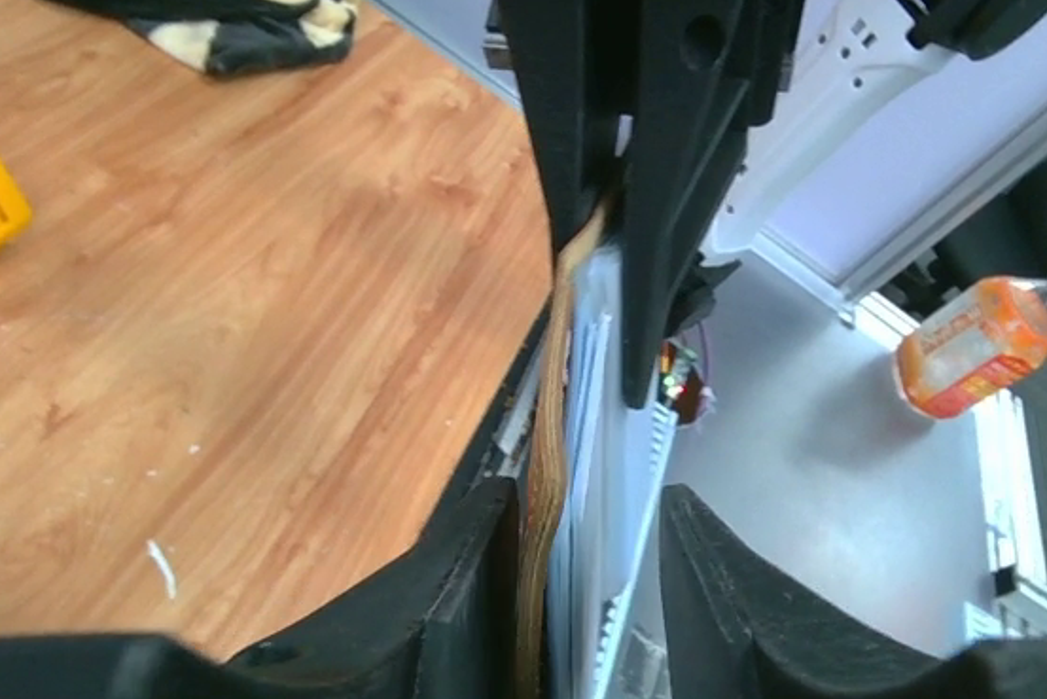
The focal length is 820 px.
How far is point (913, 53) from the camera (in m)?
0.446
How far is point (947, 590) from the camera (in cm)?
75.8
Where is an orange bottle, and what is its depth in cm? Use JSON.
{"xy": [977, 347], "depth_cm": 81.5}
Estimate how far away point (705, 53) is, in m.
0.149
